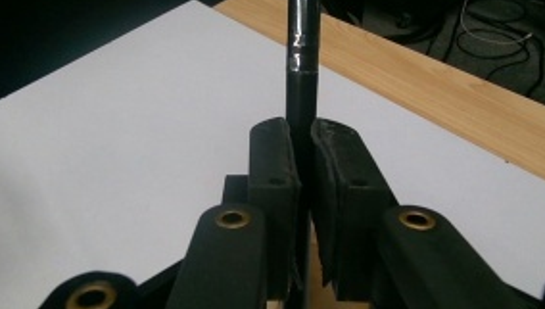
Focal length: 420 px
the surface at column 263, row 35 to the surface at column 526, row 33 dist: 146 centimeters.
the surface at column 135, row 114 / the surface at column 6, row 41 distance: 31 centimeters.
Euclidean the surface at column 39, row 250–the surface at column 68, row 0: 43 centimeters.
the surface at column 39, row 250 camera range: 30 centimeters.
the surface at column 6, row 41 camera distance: 55 centimeters.
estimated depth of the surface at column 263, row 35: 48 centimeters.
